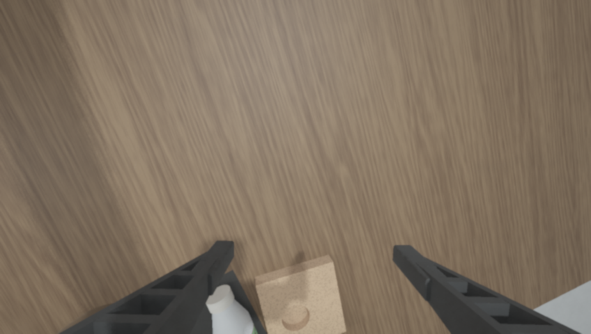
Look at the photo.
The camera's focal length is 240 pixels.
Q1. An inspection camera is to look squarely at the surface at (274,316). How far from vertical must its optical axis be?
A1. about 0 deg

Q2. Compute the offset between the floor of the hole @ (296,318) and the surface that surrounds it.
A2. about 1.2 centimetres

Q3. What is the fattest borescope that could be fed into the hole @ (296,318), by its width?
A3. about 3.7 centimetres

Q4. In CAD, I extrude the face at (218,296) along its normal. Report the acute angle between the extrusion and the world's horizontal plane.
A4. about 0 deg

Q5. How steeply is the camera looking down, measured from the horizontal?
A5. about 76 deg

